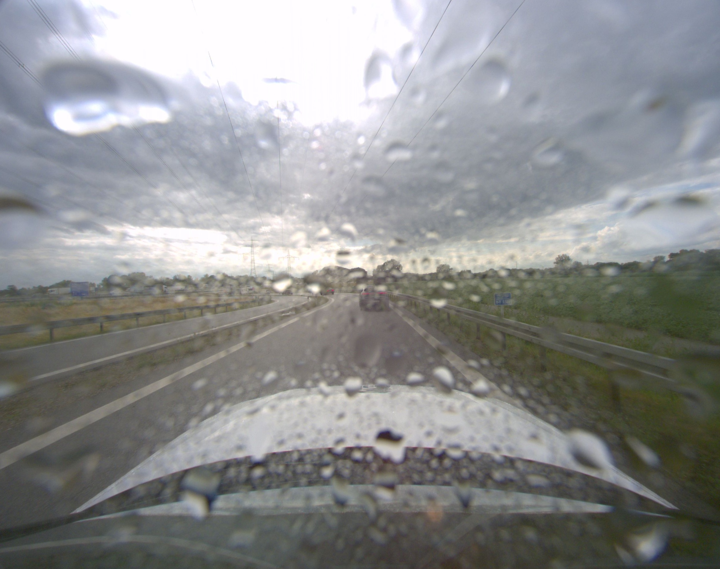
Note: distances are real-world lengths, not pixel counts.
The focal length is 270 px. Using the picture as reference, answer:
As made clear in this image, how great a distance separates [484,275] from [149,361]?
8.39 m

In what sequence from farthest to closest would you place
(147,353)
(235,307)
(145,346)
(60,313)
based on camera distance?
(60,313) → (235,307) → (145,346) → (147,353)

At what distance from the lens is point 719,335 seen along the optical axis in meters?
13.0

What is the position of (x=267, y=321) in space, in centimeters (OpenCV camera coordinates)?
(-460, 180, 1273)

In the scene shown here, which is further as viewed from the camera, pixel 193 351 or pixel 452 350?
pixel 193 351

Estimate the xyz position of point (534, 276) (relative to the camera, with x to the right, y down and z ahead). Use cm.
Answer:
(459, -17, 731)

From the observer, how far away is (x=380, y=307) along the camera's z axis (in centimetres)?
1552

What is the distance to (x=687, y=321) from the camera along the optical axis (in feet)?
51.0

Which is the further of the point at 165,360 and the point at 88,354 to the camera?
the point at 88,354

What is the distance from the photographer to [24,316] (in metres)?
25.4

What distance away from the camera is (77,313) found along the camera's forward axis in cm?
2984

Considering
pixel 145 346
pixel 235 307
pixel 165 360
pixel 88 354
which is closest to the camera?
pixel 165 360

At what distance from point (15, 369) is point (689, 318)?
94.8ft

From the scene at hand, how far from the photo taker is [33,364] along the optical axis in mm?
6363

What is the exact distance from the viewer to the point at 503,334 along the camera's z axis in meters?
6.07

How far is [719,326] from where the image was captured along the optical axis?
14165 millimetres

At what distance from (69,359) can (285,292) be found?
69320 mm

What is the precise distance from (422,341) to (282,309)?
15881 millimetres

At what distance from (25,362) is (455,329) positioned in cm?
1156

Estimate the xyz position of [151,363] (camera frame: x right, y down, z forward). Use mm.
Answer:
(-4488, 1676, 5662)

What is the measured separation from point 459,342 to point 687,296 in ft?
143

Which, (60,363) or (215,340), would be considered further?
(215,340)

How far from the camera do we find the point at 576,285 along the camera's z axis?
60.9 metres
